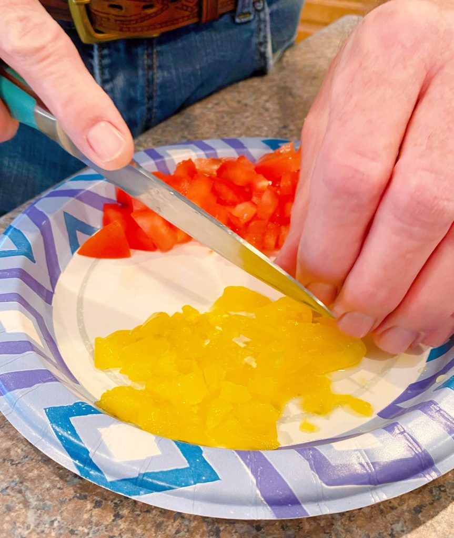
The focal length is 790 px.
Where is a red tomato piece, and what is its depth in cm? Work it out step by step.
Pixel: (128, 226)
Edge pixels: (104, 204), (153, 250)
Apparent span = sqrt((153 - 104)^2 + (250 - 204)^2) = 67 px
Actual span ≈ 3.2 cm
Depth = focal length * actual span / apparent span = 790 * 3.2 / 67 = 37.7 cm
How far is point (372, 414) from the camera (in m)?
0.296
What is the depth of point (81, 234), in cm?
38.0
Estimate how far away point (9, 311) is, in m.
0.311
